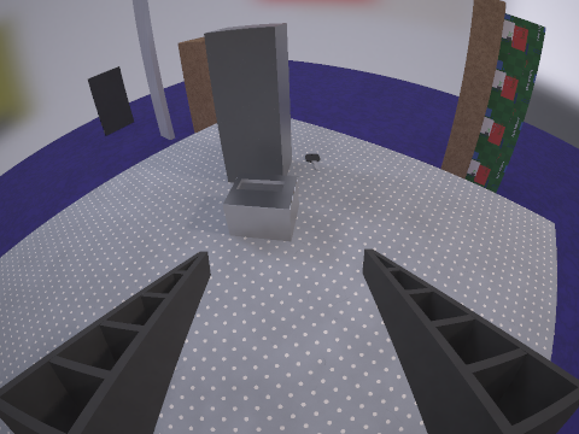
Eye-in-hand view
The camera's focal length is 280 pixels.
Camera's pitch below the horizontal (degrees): 42°
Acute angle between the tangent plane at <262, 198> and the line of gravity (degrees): 89°
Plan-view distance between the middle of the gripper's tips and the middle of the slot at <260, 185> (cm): 19.4 centimeters
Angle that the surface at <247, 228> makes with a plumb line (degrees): 0°
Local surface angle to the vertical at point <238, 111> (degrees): 0°
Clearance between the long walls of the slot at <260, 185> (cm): 2.2 centimeters
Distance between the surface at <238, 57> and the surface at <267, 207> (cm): 19.3 centimeters
